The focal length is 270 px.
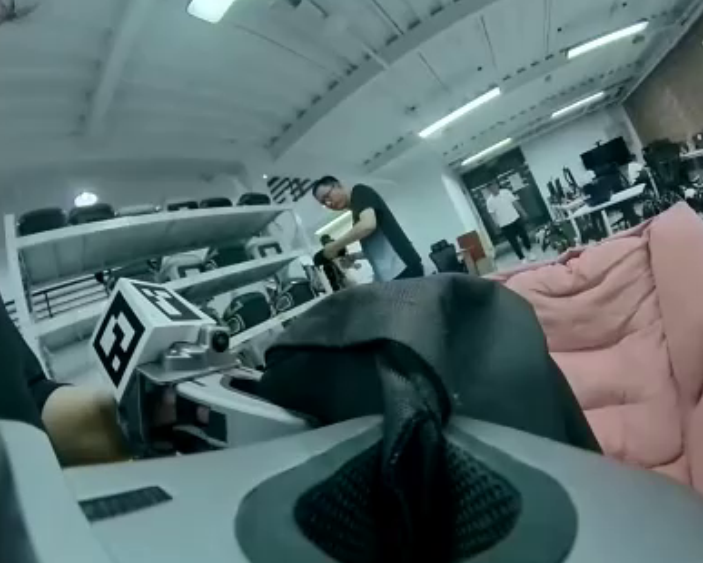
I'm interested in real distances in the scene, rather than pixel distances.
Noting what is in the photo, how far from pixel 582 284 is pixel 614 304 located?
90 millimetres

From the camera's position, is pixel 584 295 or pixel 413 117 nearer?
pixel 584 295

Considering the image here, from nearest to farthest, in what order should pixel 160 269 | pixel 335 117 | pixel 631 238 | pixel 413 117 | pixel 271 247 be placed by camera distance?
pixel 631 238, pixel 160 269, pixel 271 247, pixel 335 117, pixel 413 117

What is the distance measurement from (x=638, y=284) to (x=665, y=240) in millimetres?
115

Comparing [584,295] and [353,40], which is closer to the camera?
[584,295]

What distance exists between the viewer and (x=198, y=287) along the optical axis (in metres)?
1.850

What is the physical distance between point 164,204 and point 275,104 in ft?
4.899

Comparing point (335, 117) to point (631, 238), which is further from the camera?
point (335, 117)

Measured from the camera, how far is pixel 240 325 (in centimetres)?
194.6

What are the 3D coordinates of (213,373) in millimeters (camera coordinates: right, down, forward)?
(-113, 72, 213)

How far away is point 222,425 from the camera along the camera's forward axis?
0.163 m

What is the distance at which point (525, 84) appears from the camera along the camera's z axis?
2.945 meters

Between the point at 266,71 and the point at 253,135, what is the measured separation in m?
0.884

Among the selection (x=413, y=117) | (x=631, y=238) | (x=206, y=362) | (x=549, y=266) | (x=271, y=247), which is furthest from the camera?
(x=413, y=117)

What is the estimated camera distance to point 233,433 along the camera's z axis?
160 mm

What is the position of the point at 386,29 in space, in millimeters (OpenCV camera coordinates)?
(190, -2248, 1934)

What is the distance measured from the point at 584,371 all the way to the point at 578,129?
6485 millimetres

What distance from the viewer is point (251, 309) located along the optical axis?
2.016 meters

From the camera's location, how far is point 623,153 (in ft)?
11.962

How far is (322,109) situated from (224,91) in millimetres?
1002

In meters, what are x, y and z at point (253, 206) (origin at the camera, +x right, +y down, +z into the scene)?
(-0.819, -0.611, 2.239)

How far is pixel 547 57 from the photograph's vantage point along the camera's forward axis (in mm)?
2582

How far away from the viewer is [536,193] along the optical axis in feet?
15.463
